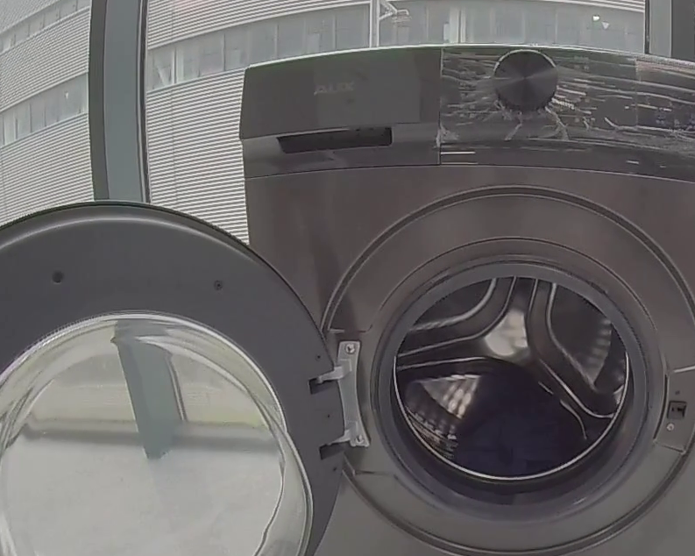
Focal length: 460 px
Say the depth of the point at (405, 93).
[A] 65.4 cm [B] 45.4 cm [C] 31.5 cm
B

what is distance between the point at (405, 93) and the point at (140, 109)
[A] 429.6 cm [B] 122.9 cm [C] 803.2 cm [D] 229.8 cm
B

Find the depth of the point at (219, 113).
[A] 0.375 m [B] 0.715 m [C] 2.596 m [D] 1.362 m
D

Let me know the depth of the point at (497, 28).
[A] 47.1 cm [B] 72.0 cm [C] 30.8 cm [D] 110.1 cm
D

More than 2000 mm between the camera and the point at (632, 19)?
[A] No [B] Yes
A

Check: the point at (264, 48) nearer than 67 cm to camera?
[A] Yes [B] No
B

